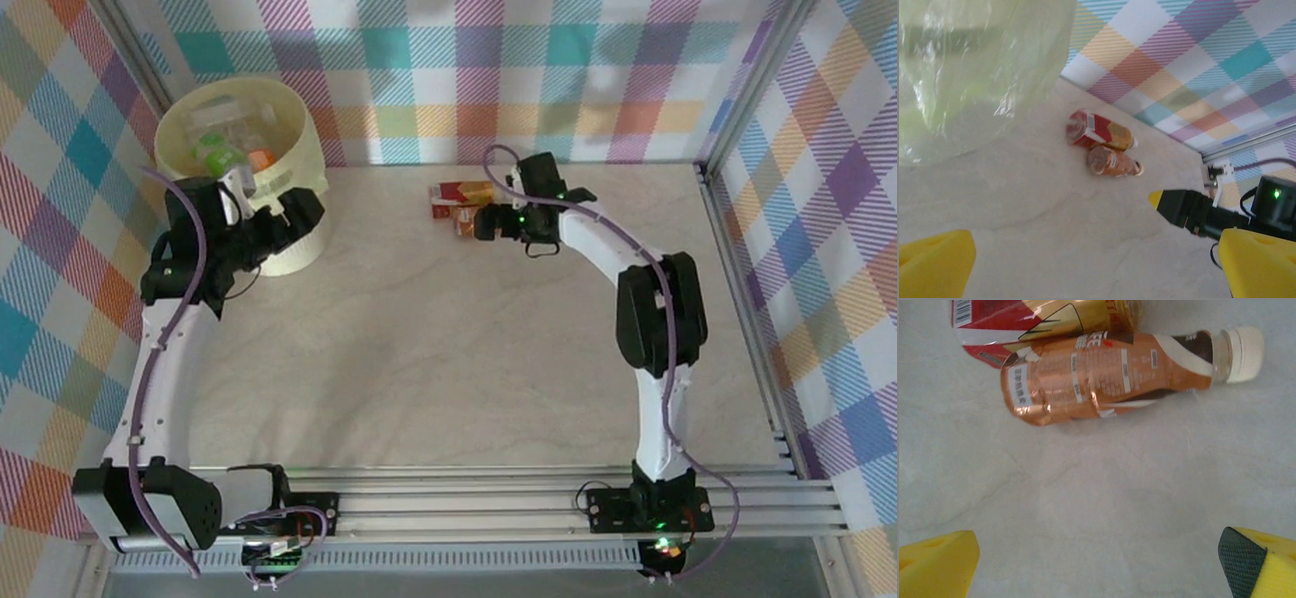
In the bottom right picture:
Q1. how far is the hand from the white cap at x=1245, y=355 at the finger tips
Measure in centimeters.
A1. That's about 13.3 centimetres.

